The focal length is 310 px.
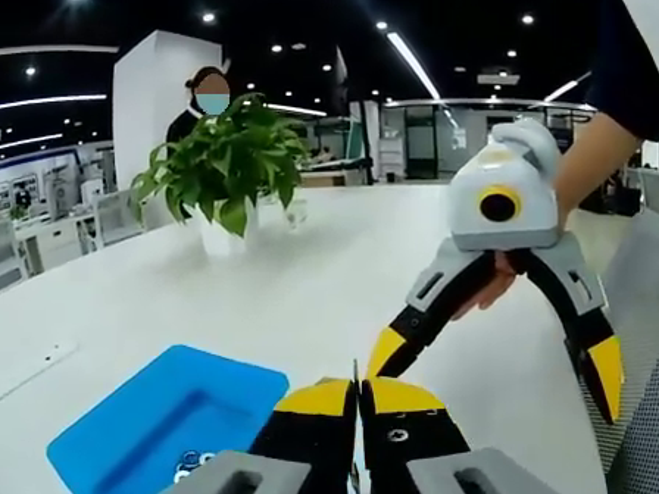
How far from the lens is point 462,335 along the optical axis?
0.308 meters

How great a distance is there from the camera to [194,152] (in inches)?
21.97

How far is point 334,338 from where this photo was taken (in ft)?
1.107

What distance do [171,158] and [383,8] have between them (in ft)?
12.112

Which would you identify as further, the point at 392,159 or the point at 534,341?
the point at 392,159

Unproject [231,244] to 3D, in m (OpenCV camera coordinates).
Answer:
(-0.214, -0.004, 0.656)

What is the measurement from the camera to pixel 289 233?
81.9cm

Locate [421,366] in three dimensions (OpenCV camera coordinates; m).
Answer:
(0.086, 0.115, 0.272)

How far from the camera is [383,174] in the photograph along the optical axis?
18.293ft

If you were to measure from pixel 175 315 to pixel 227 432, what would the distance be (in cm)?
25.2

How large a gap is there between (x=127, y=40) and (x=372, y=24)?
10.350 ft

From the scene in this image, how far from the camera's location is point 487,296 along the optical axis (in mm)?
235

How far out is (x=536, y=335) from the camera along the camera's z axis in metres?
0.278

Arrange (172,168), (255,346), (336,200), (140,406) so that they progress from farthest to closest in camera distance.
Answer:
1. (336,200)
2. (172,168)
3. (255,346)
4. (140,406)

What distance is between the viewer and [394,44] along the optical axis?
3.724m

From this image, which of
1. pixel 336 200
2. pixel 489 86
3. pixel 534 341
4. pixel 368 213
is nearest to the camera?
pixel 534 341

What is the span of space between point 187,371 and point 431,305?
21.4 centimetres

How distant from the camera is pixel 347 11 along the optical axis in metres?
2.954

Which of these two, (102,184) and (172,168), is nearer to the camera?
(172,168)

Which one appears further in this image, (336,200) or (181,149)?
(336,200)

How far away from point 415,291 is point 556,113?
6.654 meters

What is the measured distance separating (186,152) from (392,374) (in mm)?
561

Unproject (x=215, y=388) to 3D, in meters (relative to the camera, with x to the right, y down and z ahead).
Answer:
(-0.102, 0.124, 0.240)
